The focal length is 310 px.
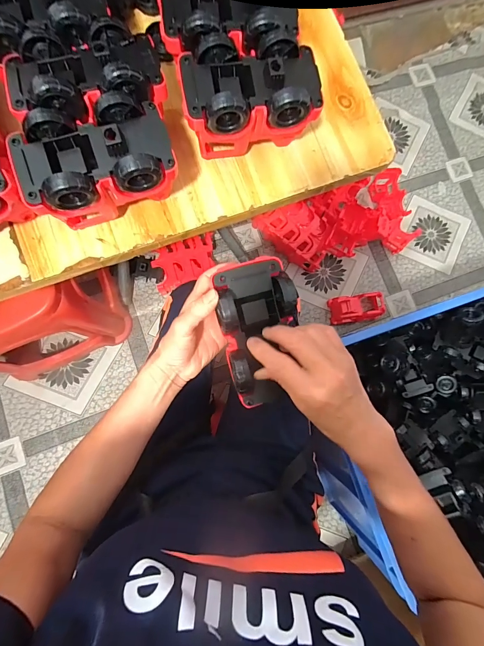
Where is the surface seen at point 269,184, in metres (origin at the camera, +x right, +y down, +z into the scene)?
(0.038, -0.186, 0.423)

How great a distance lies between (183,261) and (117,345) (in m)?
0.307

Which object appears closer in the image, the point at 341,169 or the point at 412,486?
the point at 412,486

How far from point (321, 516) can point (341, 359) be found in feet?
2.617

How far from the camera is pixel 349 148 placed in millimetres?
442

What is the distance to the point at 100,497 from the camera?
1.111ft

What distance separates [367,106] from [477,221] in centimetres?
86.5

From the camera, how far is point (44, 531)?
29.5cm

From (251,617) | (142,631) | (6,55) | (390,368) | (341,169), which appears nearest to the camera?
(142,631)

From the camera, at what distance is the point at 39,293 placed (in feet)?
1.927

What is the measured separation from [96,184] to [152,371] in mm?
203

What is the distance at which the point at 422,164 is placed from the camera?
1.074 metres

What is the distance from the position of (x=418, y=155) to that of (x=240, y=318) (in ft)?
3.656

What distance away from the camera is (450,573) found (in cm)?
28.7

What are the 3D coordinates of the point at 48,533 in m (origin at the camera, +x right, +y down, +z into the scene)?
(-0.182, 0.197, 0.295)

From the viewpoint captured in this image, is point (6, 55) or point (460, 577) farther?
point (6, 55)

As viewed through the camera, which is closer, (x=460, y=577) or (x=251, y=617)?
(x=251, y=617)

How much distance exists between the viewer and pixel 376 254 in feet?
3.319

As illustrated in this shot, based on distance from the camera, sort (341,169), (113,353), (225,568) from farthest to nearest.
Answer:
(113,353) → (341,169) → (225,568)

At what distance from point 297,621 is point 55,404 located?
2.820 feet

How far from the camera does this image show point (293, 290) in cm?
32.4

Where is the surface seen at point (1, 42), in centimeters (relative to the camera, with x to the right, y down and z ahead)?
(-24.7, -28.8, 32.3)

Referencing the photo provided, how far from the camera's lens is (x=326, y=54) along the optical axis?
45.6 centimetres
